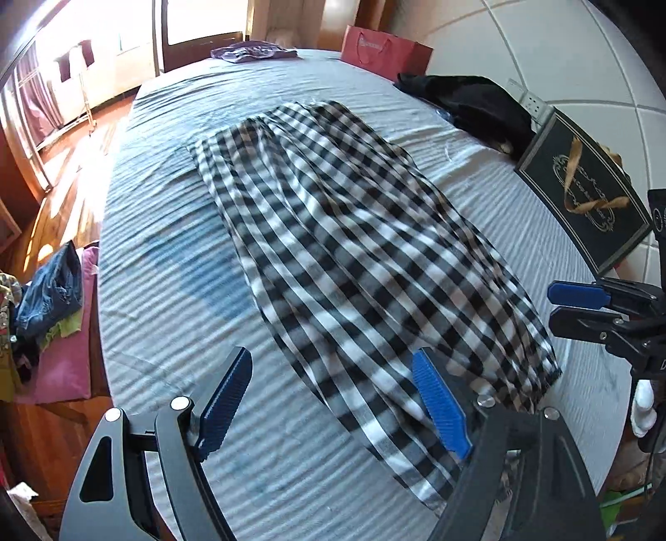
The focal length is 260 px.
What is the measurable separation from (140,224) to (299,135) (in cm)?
19.4

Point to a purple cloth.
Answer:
(250, 53)

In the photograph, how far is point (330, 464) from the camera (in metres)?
0.138

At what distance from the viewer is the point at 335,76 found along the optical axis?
1.721 ft

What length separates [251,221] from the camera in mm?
199

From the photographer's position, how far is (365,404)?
5.50 inches

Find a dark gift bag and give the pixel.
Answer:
(582, 191)

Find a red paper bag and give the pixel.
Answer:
(382, 49)

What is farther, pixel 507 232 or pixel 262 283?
pixel 507 232

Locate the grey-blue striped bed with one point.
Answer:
(166, 259)

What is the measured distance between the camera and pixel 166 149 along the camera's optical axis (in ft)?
0.904

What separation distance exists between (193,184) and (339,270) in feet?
0.653

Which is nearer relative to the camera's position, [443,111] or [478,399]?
[478,399]

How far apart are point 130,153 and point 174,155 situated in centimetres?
10.2

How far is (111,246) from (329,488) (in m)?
0.286

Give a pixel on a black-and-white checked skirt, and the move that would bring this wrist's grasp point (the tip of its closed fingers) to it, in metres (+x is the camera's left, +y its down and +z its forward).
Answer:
(354, 249), offset (-0.017, -0.058, 0.046)

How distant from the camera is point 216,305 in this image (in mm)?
181

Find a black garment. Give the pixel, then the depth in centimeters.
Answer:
(471, 104), 41.9 centimeters

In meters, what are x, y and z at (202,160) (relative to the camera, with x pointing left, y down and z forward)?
(0.145, -0.142, 0.245)

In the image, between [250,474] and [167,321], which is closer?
[250,474]

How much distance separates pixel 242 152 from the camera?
9.45 inches

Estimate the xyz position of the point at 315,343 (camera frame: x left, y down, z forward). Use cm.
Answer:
(0.8, 3.6, 15.3)

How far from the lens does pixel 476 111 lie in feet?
1.312
